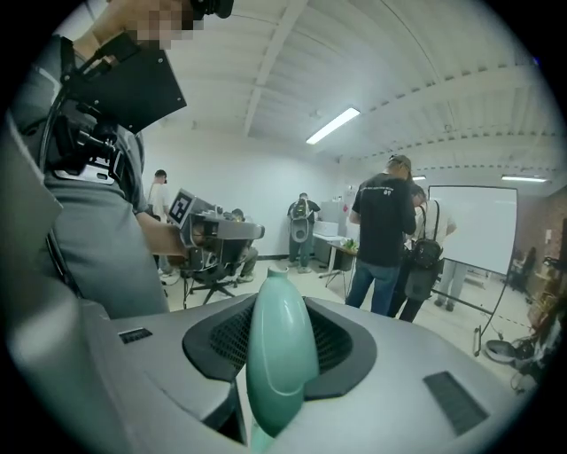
Camera-wise, the spot at column 295, row 183 or the spot at column 235, row 183, which is closer? The spot at column 235, row 183 is closer to the camera.
Find the depth of the spot at column 274, row 263. 11.3 feet from the camera.
Quick one: the spot at column 367, row 219 or the spot at column 331, row 178, which is farther out from the camera? That would be the spot at column 331, row 178.
Compute the depth of the spot at column 269, row 179 in camera coordinates. The spot at column 269, row 179 sits about 11.3 feet away.
Work out how far the spot at column 197, row 295 is from the camera's viewpoint. 6.0 feet, roughly.
Measure the spot at column 197, row 295 to the spot at column 235, row 183, straight line. I get 8.4 feet.
Estimate how far the spot at column 331, row 178 lies from the spot at column 274, row 263 in the physical scene. approx 10.6 feet
The spot at column 295, row 183 from the spot at column 269, row 179, distance? That's roughly 2.5 feet.
